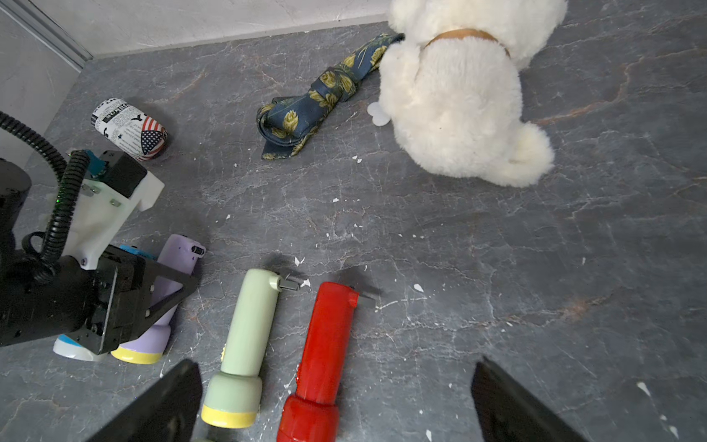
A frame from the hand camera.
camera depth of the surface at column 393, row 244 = 28.1 cm.
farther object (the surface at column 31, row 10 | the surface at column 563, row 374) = The surface at column 31, row 10.
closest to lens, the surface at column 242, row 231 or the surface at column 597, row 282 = The surface at column 597, row 282.
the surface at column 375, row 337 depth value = 25.7 cm.
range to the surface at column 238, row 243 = 32.1 cm.
